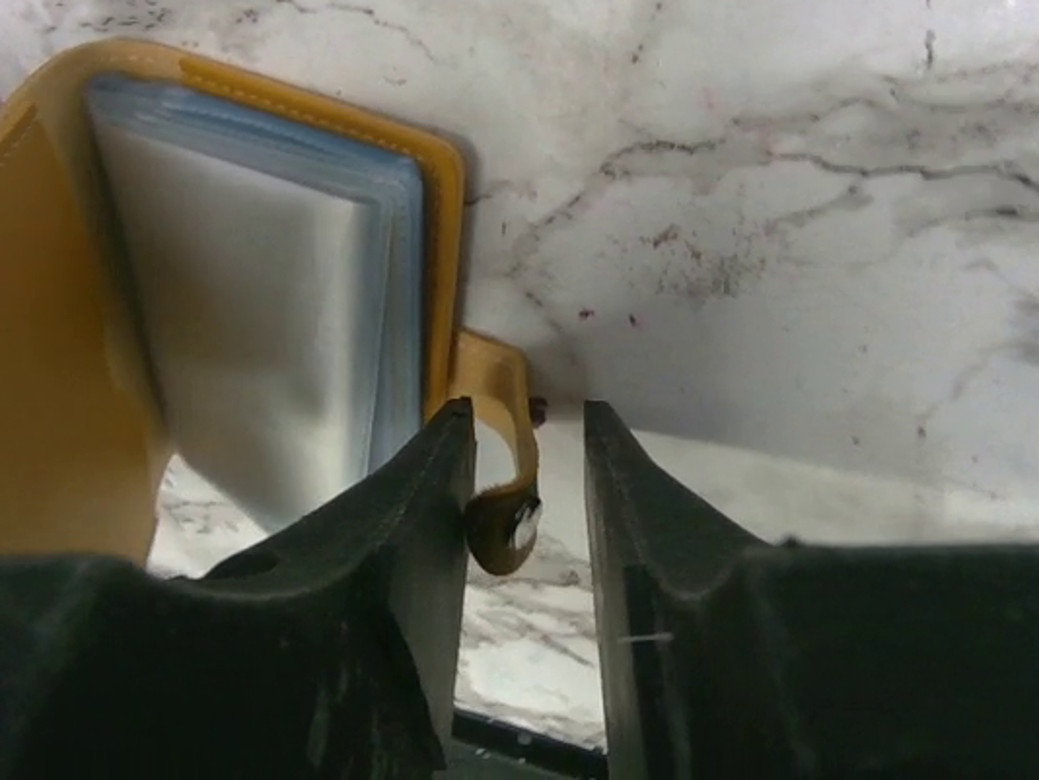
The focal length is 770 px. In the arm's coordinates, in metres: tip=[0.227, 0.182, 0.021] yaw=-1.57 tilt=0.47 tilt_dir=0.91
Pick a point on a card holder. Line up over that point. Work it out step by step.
Card holder: pixel (49, 430)
Where the gripper would land: (528, 418)
Gap right in the picture: about -0.077 m
Gap up in the picture: about 0.007 m
Picture right, in the arm's axes = (cos(yaw), sin(yaw)) = (cos(-1.57), sin(-1.57)) = (0.001, -1.000)
Picture up, in the arm's axes = (-sin(yaw), cos(yaw)) = (1.000, 0.001)
Move = gap right * picture right + gap up * picture up = -0.077 * (0.001, -1.000) + 0.007 * (1.000, 0.001) = (0.007, 0.077) m
Goal = tip + move = (0.227, 0.182) + (0.007, 0.077) = (0.234, 0.259) m
Distance to move = sqrt(0.007^2 + 0.077^2) = 0.077 m
Lined up to begin with (within 0.02 m)? 0.077 >= 0.02, so no
